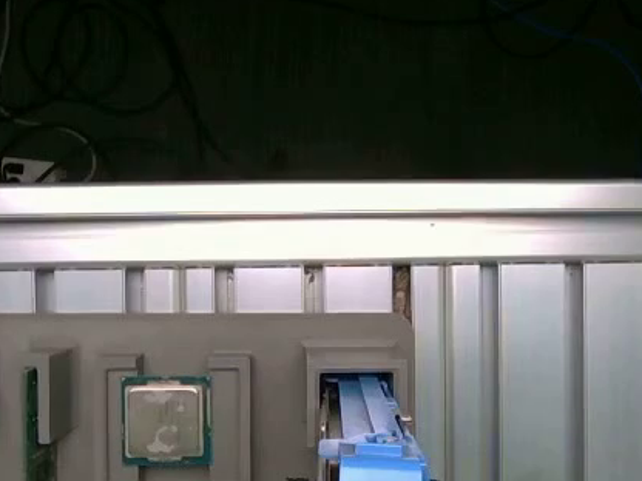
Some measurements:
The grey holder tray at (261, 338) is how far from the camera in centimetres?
26.6
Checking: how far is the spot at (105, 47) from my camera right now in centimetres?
110.7
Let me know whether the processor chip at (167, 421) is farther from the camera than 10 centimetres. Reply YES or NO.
YES.
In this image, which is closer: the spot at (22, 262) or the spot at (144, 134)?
spot at (22, 262)
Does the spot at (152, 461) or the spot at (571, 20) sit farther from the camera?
spot at (571, 20)
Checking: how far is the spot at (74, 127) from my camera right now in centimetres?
110.3
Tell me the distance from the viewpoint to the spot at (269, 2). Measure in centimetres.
110.5
